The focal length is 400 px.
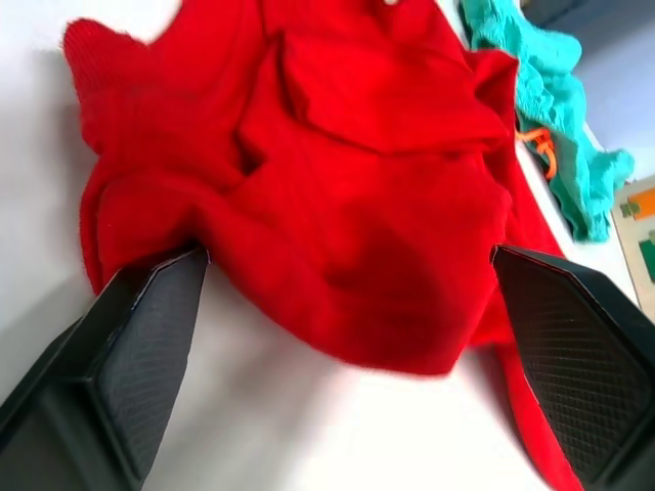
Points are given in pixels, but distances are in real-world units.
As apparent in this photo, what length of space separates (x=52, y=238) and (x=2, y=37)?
5.4cm

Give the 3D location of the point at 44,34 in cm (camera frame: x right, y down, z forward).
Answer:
(-7.4, -5.4, 10.4)

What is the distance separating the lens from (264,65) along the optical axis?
5.76 inches

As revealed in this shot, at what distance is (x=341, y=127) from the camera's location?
6.31 inches

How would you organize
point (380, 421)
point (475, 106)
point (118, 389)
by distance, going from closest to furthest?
point (118, 389), point (380, 421), point (475, 106)

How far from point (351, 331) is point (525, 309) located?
4.0 centimetres

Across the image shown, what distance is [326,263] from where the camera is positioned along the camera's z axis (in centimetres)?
12.2

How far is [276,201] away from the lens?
118 millimetres

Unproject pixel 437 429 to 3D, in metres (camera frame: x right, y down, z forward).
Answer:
(0.039, 0.067, 0.143)

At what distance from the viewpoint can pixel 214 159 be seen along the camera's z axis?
0.348 feet

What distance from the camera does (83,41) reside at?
0.308 feet

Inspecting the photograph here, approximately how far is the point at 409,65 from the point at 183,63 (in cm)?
12.9

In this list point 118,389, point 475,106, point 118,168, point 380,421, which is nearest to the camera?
point 118,389

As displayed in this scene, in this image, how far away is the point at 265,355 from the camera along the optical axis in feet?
0.352

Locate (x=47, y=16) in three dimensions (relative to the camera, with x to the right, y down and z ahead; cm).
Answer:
(-7.5, -6.0, 10.6)

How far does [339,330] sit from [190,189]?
48 mm

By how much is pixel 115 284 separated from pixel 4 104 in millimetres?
60

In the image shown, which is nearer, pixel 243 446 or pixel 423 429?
pixel 243 446

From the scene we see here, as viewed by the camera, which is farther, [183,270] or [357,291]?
[357,291]

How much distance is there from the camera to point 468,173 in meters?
0.177

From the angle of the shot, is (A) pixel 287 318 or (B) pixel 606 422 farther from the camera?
(A) pixel 287 318

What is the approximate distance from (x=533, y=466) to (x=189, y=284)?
0.173m

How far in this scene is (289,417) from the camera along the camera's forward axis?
0.106 meters
